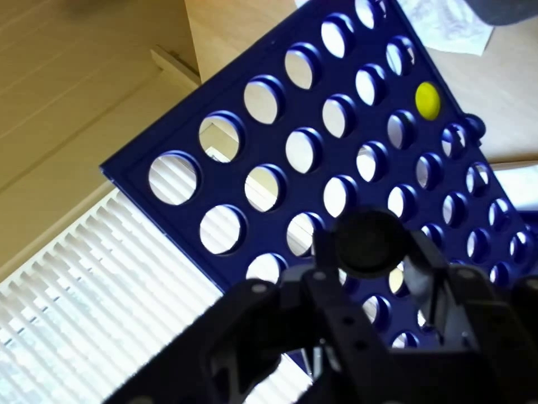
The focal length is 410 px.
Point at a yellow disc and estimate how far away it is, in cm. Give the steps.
Position in the image: (428, 101)
Opposite edges: (427, 82), (427, 119)
Apparent size = 119 − 82 = 37 px
Actual size ≈ 2.6 cm
Distance = focal length × actual size ÷ apparent size = 410 × 2.6 ÷ 37 = 28.8 cm
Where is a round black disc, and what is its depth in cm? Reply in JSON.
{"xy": [370, 241], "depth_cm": 16.1}
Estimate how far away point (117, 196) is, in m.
0.699
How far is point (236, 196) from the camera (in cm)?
20.9
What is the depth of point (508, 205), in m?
0.317
